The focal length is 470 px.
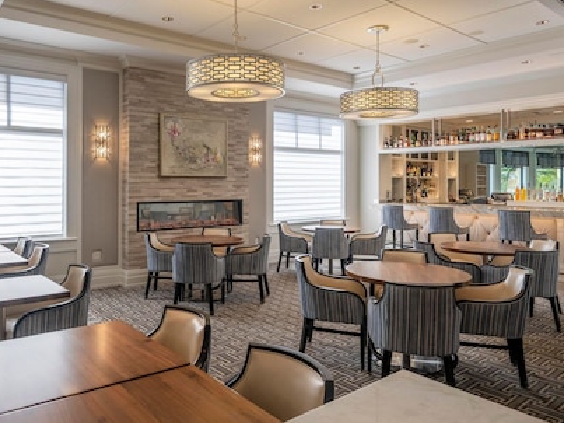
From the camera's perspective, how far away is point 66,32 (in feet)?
16.6

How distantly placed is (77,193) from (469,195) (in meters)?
8.94

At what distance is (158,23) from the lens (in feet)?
18.0

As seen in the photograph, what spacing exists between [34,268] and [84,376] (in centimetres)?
303

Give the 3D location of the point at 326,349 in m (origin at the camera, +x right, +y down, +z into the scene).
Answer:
(0.37, 1.21, 4.33)

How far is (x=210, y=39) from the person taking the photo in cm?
622

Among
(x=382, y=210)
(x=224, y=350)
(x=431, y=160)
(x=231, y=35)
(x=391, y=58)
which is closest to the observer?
(x=224, y=350)

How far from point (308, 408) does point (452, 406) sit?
1.89ft

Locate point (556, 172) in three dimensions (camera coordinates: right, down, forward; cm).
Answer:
(677, -101, 1258)

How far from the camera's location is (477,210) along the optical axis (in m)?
8.10

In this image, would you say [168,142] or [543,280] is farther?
[168,142]

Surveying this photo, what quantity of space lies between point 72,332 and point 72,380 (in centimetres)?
60

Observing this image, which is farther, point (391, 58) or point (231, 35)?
point (391, 58)

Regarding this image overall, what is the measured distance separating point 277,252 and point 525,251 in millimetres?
4458

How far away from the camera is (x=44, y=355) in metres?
2.03

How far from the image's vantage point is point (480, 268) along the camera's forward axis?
16.1 feet

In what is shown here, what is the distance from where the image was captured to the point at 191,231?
7145mm

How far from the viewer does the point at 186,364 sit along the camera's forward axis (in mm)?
2018

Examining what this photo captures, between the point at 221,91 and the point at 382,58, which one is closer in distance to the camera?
the point at 221,91

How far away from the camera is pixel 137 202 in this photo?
6.53 meters

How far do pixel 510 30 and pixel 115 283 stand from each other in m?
6.19

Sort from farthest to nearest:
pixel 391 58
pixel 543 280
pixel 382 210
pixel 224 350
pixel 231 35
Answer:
pixel 382 210 > pixel 391 58 > pixel 231 35 > pixel 543 280 > pixel 224 350

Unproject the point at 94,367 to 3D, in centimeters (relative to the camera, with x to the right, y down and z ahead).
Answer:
(-78, 65, 193)
